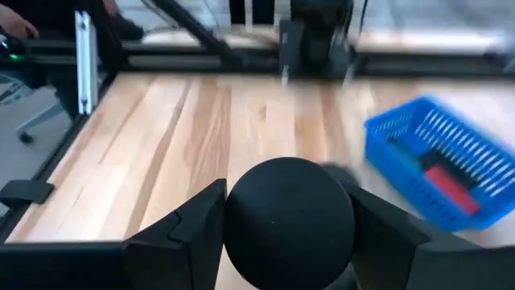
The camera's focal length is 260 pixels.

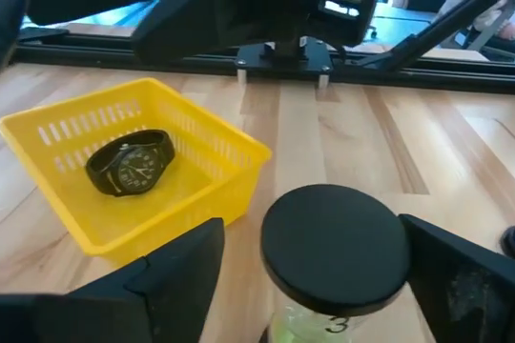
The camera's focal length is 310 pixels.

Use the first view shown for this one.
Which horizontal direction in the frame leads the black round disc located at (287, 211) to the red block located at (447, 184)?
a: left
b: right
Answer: b
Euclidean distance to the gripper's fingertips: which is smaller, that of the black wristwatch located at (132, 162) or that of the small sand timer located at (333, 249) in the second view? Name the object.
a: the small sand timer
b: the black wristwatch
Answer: a
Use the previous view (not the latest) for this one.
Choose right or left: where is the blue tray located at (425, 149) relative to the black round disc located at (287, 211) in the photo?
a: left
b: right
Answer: b
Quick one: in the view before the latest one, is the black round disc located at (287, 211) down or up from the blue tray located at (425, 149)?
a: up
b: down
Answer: b
